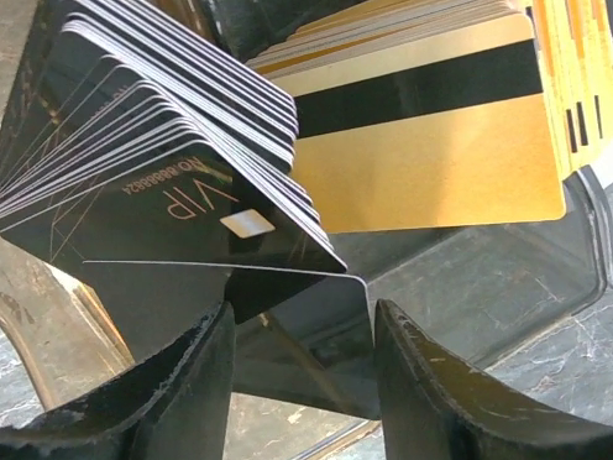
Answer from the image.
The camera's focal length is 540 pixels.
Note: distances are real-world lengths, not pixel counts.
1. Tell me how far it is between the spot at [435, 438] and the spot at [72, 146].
Around 0.093 m, point to point.
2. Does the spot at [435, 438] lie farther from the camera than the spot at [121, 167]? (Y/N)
N.
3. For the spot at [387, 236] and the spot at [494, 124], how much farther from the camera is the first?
Just about 0.083 m.
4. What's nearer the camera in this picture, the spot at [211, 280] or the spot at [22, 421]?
The spot at [211, 280] is nearer the lens.
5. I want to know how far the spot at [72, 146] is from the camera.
Its depth is about 0.115 m.
